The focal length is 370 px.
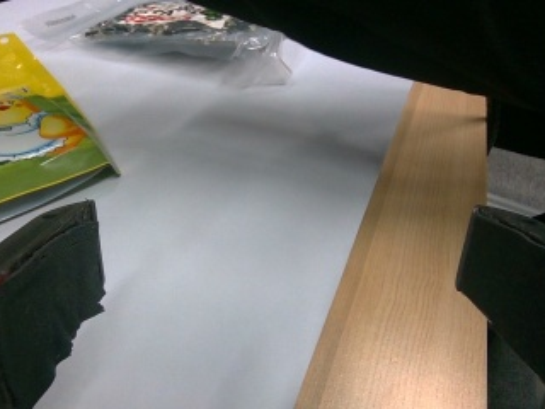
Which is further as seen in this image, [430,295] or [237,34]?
[237,34]

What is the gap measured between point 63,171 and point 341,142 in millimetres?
185

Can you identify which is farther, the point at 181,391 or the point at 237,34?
the point at 237,34

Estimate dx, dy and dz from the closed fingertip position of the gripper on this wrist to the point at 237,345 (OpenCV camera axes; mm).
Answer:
(-16, 50, 38)

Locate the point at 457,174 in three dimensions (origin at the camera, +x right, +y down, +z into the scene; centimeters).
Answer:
(13.9, -2.3, 29.0)

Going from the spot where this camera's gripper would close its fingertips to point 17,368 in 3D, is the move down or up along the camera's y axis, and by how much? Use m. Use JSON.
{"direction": "down", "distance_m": 0.020}

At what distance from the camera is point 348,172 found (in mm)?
249

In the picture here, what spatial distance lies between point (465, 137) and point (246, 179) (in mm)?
215

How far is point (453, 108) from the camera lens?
373 mm

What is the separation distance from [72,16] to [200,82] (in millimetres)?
201

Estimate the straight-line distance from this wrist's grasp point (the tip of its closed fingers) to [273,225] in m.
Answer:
0.091

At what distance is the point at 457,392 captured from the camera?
167 millimetres

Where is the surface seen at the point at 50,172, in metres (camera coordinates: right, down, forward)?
(-0.119, -0.017, 0.190)

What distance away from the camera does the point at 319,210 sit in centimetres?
21.8

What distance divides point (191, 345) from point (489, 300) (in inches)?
4.31

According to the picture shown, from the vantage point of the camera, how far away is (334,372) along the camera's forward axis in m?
0.166

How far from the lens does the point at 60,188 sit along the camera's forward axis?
0.195 meters

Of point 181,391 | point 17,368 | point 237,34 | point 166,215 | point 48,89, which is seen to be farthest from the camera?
point 237,34

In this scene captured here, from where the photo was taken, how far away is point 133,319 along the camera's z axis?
0.153 metres

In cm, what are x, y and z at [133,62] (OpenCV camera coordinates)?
(-13.1, -13.4, 34.0)

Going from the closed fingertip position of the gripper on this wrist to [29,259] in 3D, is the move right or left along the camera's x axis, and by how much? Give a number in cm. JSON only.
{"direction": "left", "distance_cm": 4.3}

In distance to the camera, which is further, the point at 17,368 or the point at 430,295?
the point at 430,295

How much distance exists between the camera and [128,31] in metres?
0.343

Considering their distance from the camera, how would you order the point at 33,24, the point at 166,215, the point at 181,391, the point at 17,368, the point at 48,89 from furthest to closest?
the point at 33,24 > the point at 48,89 > the point at 166,215 > the point at 181,391 > the point at 17,368

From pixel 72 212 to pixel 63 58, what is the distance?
32.8 centimetres

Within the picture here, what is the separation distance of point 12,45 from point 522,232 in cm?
36.6

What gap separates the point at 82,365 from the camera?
0.137m
